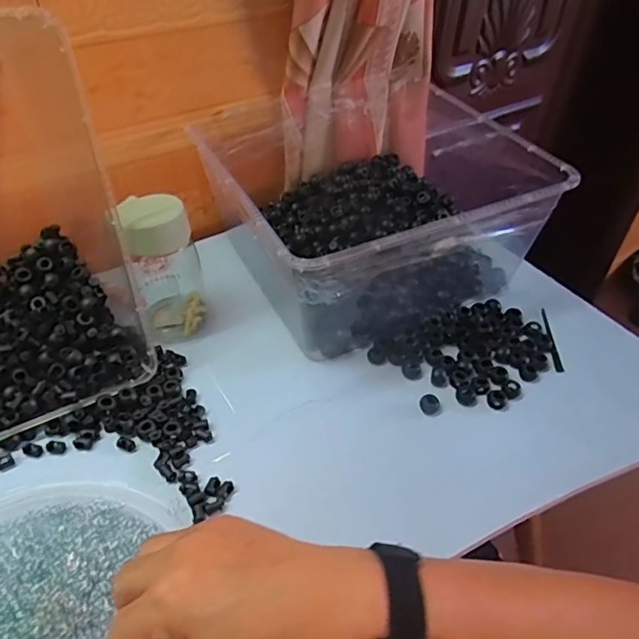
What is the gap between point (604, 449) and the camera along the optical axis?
501 millimetres

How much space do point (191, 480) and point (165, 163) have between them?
372 mm

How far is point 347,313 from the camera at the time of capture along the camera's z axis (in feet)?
1.869

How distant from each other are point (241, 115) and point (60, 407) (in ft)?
1.258

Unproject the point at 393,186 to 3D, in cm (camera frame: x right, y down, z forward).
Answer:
(9.3, -16.6, 68.0)

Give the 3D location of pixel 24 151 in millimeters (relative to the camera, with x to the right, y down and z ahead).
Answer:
(-286, -163, 527)

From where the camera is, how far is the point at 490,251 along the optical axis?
649 mm

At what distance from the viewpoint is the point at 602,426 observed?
1.687 feet

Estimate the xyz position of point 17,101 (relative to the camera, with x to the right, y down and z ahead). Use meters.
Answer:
(-0.277, -0.201, 0.499)

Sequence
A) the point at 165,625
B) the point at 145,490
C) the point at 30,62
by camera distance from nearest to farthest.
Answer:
the point at 165,625
the point at 145,490
the point at 30,62

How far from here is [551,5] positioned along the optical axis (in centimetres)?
119.7

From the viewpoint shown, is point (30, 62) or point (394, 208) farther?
point (394, 208)

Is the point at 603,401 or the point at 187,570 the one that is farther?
the point at 603,401

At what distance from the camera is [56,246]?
20.84 inches

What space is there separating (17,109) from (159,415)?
12.31 inches

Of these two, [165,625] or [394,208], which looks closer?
[165,625]

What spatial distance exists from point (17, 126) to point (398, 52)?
0.452 metres

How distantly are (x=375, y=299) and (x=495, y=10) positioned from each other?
831 mm

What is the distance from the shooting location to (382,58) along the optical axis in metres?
0.672

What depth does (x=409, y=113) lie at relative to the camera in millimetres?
747

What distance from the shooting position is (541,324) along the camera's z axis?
57.3 centimetres

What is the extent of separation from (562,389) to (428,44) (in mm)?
454

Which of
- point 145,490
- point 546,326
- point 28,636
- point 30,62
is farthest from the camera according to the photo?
point 546,326
